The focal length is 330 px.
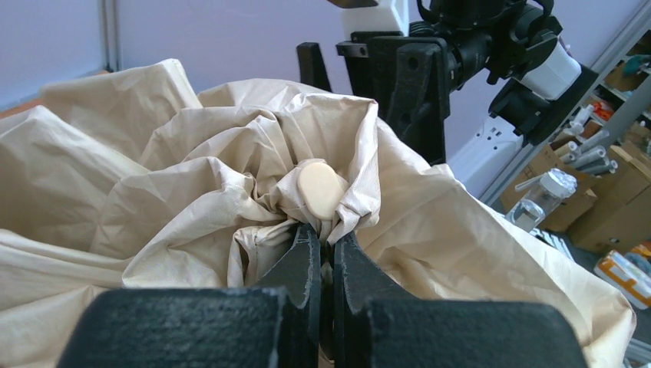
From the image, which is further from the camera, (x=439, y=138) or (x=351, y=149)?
(x=439, y=138)

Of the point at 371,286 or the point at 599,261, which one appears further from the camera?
the point at 599,261

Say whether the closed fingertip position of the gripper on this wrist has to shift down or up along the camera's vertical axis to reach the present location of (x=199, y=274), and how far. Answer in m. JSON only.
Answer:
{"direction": "down", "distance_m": 0.019}

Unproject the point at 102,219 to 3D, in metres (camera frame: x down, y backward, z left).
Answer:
(0.016, -0.160, 0.111)

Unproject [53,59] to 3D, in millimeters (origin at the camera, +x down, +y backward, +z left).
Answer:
(-267, -685, 581)

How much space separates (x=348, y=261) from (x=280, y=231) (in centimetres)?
4.0

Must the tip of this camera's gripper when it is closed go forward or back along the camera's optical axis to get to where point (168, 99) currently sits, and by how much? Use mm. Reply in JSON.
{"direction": "forward", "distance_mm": 24}

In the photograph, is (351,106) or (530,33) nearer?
(351,106)

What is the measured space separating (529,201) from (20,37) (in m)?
1.129

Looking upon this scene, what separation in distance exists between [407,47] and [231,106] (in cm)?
11.0

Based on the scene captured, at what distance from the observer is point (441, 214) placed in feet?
0.484

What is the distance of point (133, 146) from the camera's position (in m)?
0.183

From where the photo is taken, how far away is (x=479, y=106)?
753 millimetres

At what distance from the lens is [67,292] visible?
0.158 m

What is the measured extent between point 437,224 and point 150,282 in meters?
0.124

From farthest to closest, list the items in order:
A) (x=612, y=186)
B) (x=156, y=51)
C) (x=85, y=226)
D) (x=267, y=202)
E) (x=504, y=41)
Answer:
(x=612, y=186), (x=156, y=51), (x=504, y=41), (x=85, y=226), (x=267, y=202)

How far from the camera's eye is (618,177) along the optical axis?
2.530 m

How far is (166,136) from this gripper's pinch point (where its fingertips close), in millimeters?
93

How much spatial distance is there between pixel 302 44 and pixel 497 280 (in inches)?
8.45

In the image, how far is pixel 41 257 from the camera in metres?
0.151

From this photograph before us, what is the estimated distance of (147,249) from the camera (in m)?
0.131

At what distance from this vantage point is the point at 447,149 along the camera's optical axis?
32.60 inches

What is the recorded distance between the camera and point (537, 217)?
817mm

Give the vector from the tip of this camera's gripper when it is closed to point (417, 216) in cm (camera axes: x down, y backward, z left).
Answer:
(-0.4, -0.1, -4.0)

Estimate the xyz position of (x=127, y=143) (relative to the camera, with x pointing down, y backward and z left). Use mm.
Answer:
(-24, -183, 114)

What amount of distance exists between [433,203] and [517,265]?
0.151 feet

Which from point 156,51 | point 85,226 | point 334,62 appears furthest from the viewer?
point 156,51
